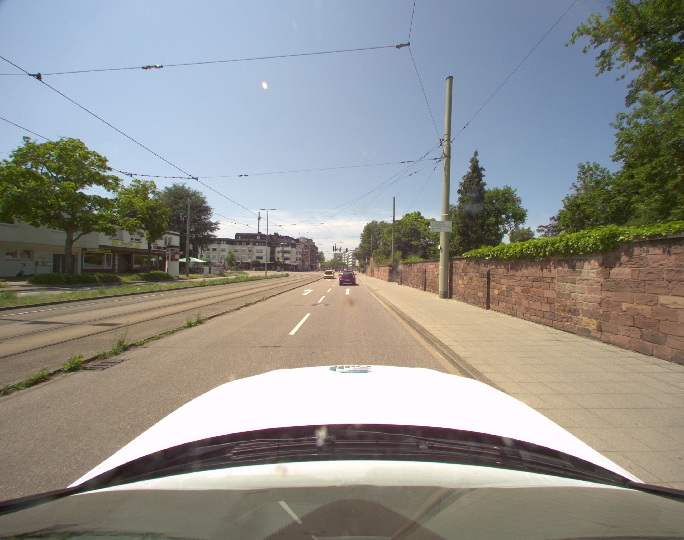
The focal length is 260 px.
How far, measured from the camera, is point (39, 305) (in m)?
9.10

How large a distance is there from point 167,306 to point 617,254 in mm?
13071

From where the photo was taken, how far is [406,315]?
298 inches

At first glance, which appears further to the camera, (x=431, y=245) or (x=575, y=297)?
(x=431, y=245)

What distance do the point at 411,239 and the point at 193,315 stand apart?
1841 inches

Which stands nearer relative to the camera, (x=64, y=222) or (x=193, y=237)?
(x=64, y=222)

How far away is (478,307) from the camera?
9.19 m

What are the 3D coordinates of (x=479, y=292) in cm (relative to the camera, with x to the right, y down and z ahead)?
(483, 87, 930)

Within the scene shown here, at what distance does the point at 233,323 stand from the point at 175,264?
31.1 metres

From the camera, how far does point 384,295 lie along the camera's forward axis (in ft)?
42.7

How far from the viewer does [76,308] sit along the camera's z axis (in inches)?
354

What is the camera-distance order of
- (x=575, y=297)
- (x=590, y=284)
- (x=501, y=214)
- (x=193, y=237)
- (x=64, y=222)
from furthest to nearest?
(x=193, y=237), (x=501, y=214), (x=64, y=222), (x=575, y=297), (x=590, y=284)

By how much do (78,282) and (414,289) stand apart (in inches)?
1002

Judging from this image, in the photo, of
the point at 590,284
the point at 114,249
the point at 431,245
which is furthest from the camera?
the point at 431,245

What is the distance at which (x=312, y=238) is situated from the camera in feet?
114

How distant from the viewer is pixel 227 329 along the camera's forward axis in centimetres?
645

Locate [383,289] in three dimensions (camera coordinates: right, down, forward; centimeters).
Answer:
(255, 143, 1800)

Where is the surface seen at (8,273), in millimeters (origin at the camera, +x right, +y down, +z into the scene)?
(-30431, 398, 23028)

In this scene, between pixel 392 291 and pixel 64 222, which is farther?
pixel 64 222

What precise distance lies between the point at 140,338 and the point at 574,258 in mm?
9409

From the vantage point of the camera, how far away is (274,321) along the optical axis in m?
7.30

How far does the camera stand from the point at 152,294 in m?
13.9

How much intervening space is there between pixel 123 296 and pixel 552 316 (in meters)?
17.0
